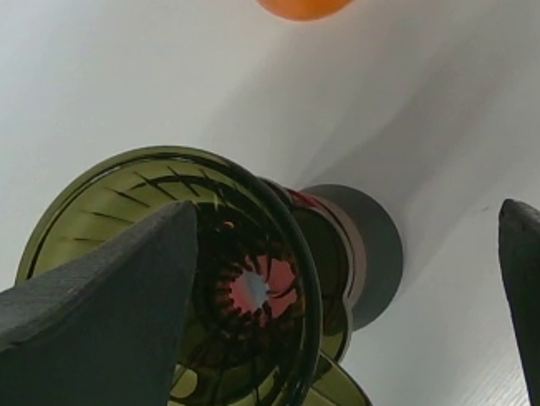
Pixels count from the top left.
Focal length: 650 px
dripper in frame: Yes
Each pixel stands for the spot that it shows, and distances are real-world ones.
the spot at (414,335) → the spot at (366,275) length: 4.6 centimetres
